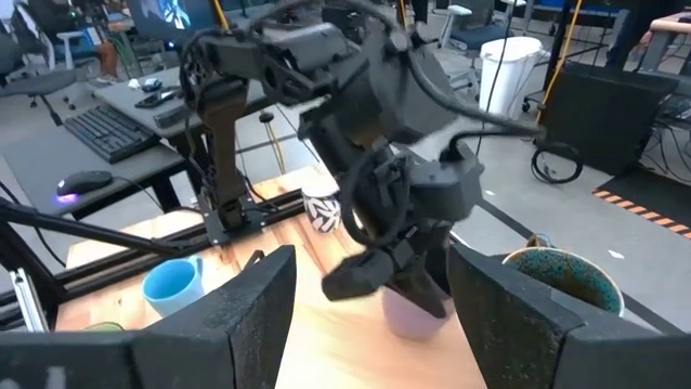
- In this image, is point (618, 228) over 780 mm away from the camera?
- yes
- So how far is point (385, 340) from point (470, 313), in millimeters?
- The distance is about 350 mm.
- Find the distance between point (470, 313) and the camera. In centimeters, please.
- I'd say 9.1 cm.
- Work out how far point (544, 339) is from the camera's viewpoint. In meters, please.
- 0.063 m.
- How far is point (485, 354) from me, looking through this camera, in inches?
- Depth: 3.3 in.
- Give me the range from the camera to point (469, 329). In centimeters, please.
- 9.2 cm or so.
